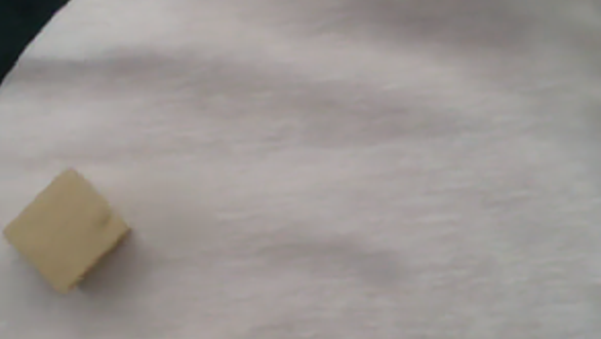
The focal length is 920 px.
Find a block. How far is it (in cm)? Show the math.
Pixel: (66, 229)
Opposite edges: (33, 264), (101, 196)
Span in pixels = √((101 - 33)² + (264 - 196)²) = 96 px
True span ≈ 3.2 cm
Distance from the camera = focal length · true span / span in pixels = 920 · 3.2 / 96 = 30.7 cm
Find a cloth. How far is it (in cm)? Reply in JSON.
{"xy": [331, 77], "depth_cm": 33.4}
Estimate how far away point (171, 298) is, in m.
0.335
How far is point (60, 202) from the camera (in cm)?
30.8
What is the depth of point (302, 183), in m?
0.335
